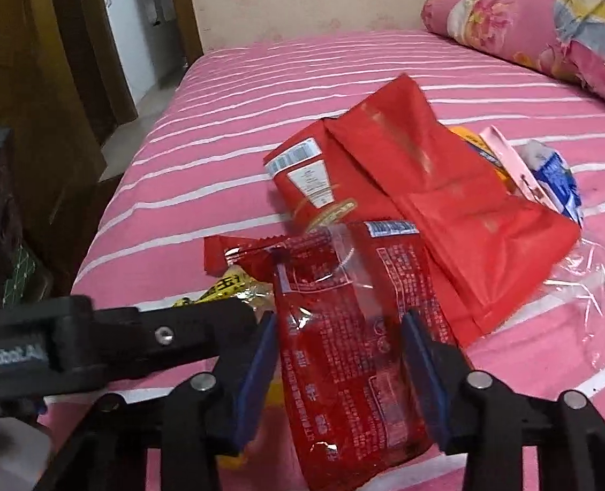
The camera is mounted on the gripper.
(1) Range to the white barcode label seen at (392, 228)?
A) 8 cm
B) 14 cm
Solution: B
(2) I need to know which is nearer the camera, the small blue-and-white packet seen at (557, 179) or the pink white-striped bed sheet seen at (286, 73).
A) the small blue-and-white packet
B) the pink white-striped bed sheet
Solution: A
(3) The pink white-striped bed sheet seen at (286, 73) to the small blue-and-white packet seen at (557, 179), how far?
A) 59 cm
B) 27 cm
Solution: A
